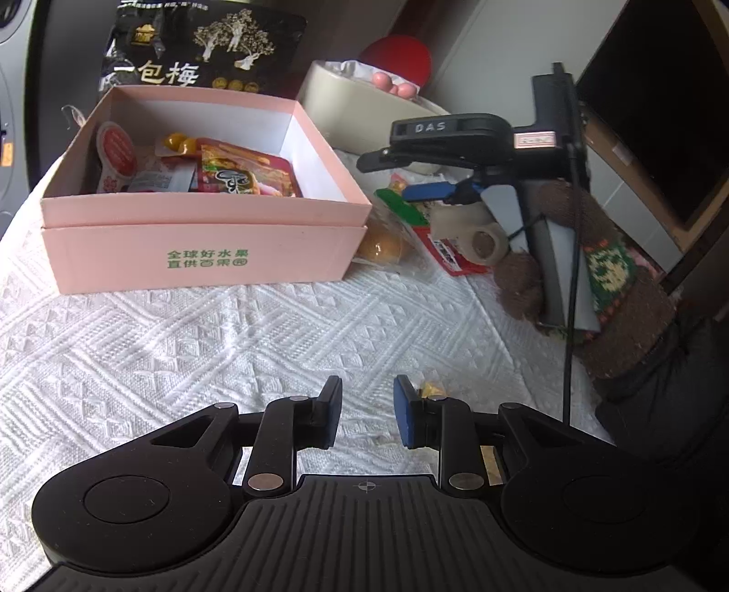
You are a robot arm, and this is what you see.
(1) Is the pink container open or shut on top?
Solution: It is open on top.
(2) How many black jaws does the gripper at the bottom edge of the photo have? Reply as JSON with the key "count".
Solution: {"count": 2}
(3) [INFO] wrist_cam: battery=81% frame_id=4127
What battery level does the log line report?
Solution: The log line reports a battery level of 81%.
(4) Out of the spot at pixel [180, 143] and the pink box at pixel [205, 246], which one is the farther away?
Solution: The spot at pixel [180, 143]
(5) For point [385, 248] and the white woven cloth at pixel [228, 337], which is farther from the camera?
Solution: Point [385, 248]
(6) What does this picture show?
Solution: A black two-jawed gripper faces a table with a white patterned cover, where a pink box holds some packets and a second gripping device is held by someone on the right.
